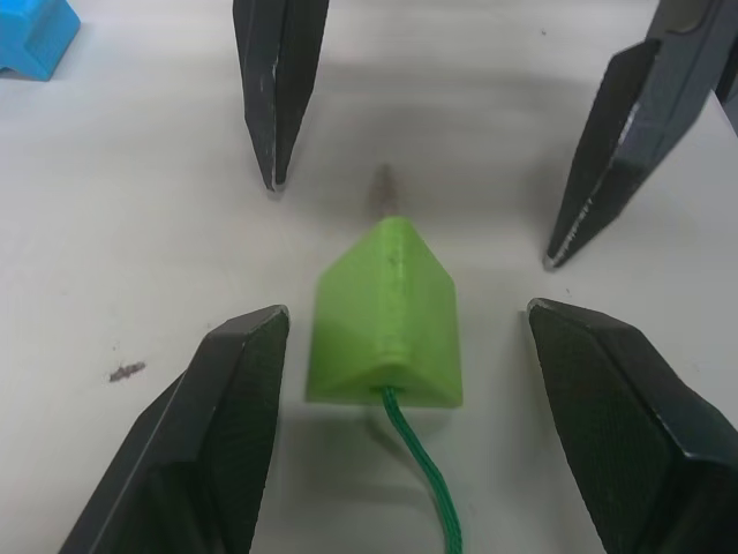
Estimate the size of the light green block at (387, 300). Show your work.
True size ≈ 3.1 cm
Edges: (384, 386), (390, 219)
Apparent size = √((390 - 384)² + (386 - 219)²) = 167 px
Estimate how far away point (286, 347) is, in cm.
10.0
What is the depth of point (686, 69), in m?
0.084
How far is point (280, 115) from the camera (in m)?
0.103
